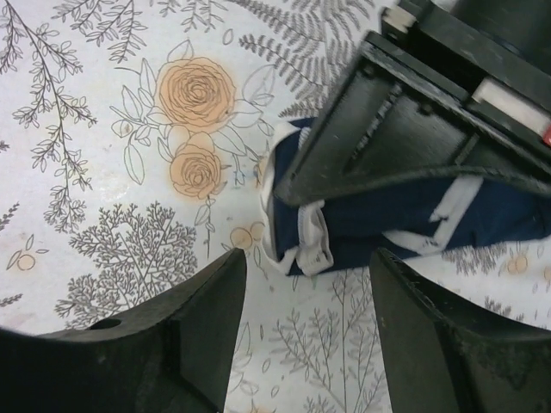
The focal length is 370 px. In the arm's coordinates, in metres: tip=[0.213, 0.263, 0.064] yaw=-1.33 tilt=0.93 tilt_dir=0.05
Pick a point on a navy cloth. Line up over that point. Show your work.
Navy cloth: pixel (510, 214)
Where the gripper would land: (286, 248)
Offset right in the picture ≈ 0.138 m
Offset up in the picture ≈ 0.018 m
Picture right, in the arm's axes = (cos(yaw), sin(yaw)) = (cos(-1.33), sin(-1.33)) = (0.238, -0.971)
Picture up, in the arm's axes = (-sin(yaw), cos(yaw)) = (0.971, 0.238)
Move = offset right * picture right + offset up * picture up = 0.138 * (0.238, -0.971) + 0.018 * (0.971, 0.238) = (0.050, -0.130) m
New position = tip + move = (0.213, 0.263) + (0.050, -0.130) = (0.263, 0.133) m
Length of the move = sqrt(0.050^2 + (-0.130)^2) = 0.139 m
Already lined up (within 0.02 m)? 0.139 >= 0.02, so no
